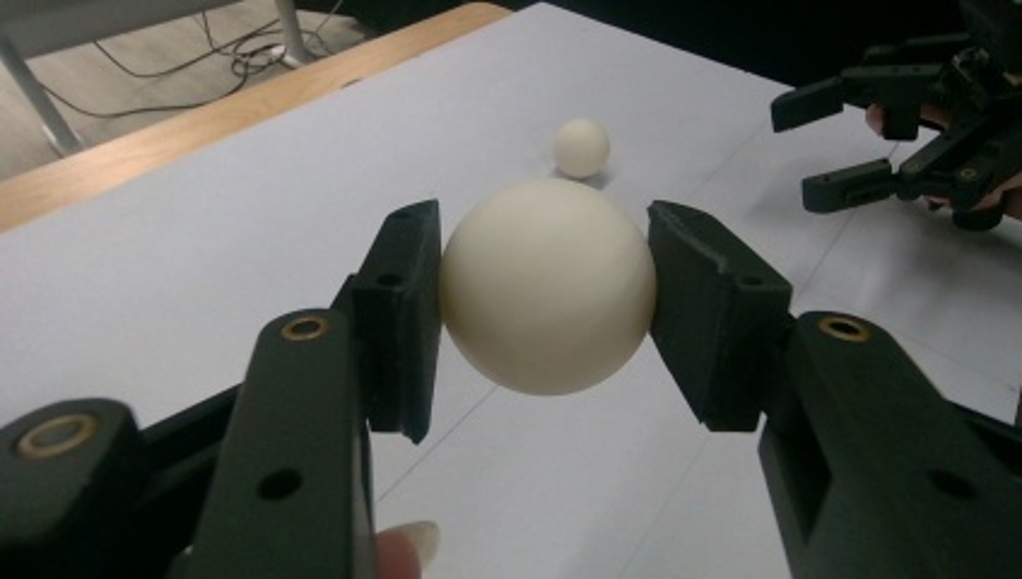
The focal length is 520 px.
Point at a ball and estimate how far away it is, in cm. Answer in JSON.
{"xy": [548, 276], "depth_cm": 9.9}
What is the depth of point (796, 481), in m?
0.07
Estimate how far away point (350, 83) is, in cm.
50.2
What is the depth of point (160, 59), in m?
1.94
